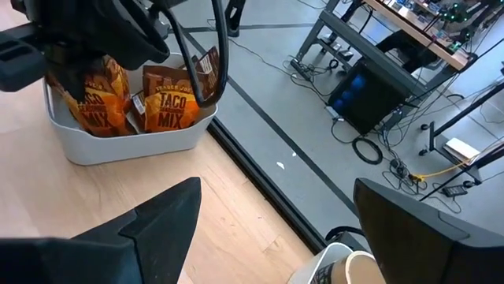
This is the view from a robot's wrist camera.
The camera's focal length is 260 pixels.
Question: Is the white tray near [90, 150] left or right of the robot hand? Tell me briefly.
Answer: Confirmed: left.

Question: Tell me how much farther the gripper must advance to line up with the white tray near [90, 150]. Tell me briefly.
Answer: Still 0.177 m.

